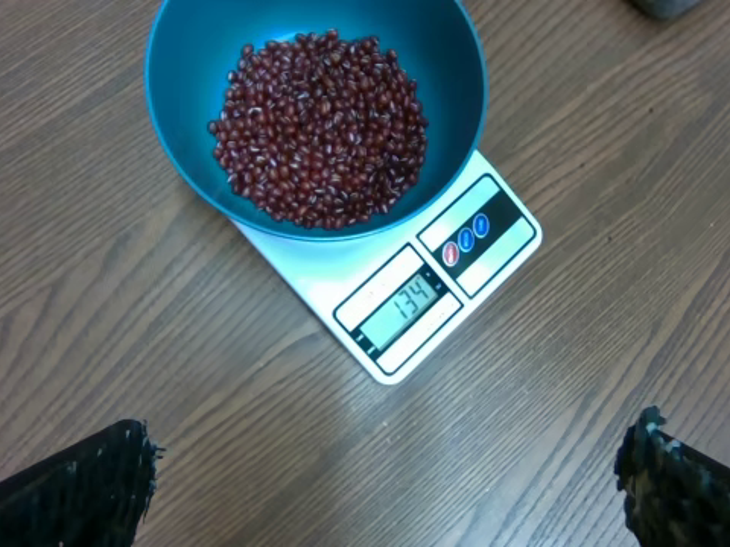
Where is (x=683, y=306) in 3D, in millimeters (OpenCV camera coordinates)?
(233, 24, 346)

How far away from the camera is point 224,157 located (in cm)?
28.6

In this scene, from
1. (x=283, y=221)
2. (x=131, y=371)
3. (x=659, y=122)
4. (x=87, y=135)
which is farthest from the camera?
(x=659, y=122)

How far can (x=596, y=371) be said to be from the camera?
0.334 meters

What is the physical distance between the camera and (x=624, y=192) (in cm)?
35.6

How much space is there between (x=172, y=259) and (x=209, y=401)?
9.4cm

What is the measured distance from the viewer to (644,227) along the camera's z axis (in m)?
0.353

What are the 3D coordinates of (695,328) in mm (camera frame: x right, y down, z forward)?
(241, 41, 344)

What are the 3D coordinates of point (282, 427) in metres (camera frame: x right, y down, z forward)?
(-0.052, 0.097, 0.314)

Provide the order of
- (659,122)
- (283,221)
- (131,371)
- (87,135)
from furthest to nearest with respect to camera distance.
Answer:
(659,122) → (87,135) → (131,371) → (283,221)

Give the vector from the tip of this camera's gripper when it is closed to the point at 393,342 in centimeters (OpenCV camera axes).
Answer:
(1.3, 1.0, 21.6)

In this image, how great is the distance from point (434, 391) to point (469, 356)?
0.109 feet

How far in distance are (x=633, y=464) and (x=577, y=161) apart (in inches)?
12.24

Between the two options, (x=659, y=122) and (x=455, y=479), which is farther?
(x=659, y=122)

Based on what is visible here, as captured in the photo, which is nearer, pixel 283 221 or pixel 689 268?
pixel 283 221

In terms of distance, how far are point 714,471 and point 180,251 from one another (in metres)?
0.312

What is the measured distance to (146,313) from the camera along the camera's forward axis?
31.9 centimetres

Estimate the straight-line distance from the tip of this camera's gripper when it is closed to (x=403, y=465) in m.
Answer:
0.239

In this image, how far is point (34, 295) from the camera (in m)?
0.317

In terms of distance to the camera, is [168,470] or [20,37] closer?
[168,470]

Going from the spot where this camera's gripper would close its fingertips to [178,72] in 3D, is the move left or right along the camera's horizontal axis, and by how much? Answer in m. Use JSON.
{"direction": "left", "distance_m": 0.101}

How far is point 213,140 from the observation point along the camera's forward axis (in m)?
0.290

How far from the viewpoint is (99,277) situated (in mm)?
321

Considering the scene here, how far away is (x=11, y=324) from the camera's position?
1.027 ft

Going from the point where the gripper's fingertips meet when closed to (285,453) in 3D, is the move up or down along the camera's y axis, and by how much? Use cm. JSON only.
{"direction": "down", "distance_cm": 7.9}

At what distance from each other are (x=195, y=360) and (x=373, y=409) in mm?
117
